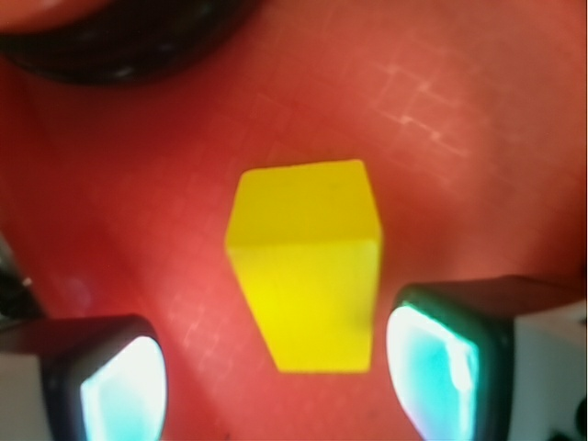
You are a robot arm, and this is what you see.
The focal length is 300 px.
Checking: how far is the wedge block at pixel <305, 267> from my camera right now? 6.1 cm from the camera.
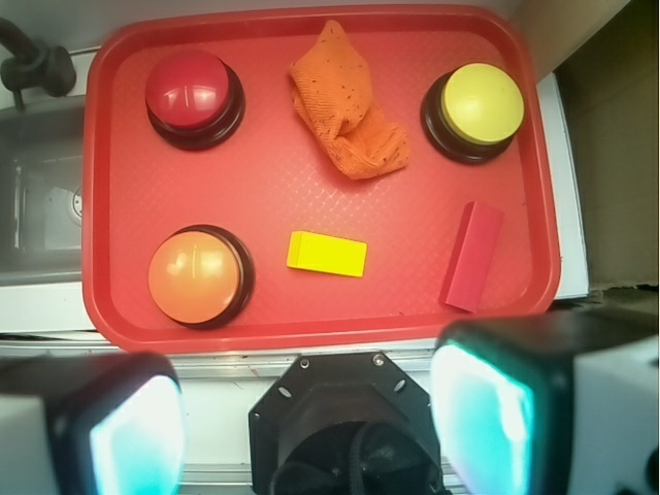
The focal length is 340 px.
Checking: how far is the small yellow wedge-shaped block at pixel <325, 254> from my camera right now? 28.7 cm from the camera.
